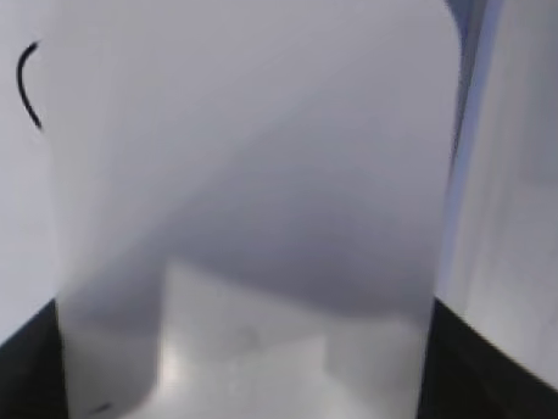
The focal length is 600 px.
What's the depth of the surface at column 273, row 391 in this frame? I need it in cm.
10.2

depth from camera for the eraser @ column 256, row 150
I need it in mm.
88

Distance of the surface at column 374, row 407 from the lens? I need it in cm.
10.4

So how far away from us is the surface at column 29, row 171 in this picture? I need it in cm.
20.1

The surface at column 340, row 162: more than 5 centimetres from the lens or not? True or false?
true

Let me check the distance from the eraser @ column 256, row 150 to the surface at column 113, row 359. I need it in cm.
4.3

